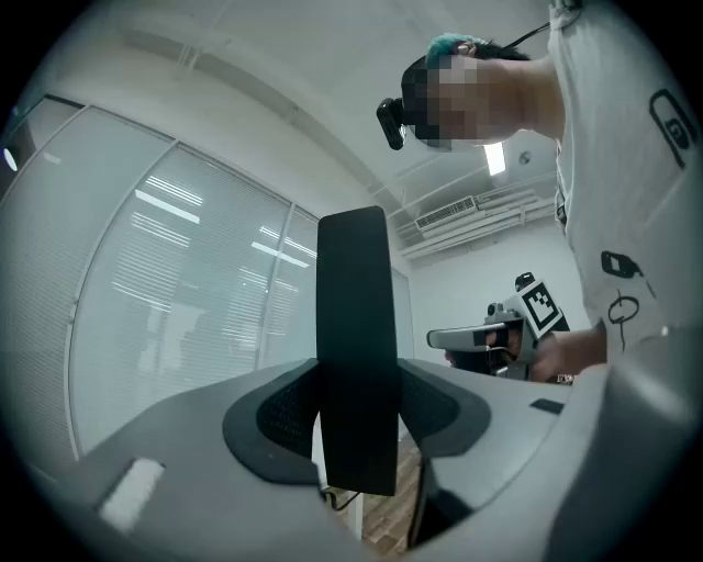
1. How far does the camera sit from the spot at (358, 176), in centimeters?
Approximately 229.2 cm.
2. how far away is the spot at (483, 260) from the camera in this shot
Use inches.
I'd say 92.5 in.
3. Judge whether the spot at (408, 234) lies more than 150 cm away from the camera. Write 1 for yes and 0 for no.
1
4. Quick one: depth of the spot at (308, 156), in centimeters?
Maybe 165.2 cm.
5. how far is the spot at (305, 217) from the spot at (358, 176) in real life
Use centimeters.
141.4 cm or so.
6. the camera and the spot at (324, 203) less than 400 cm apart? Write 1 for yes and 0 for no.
1
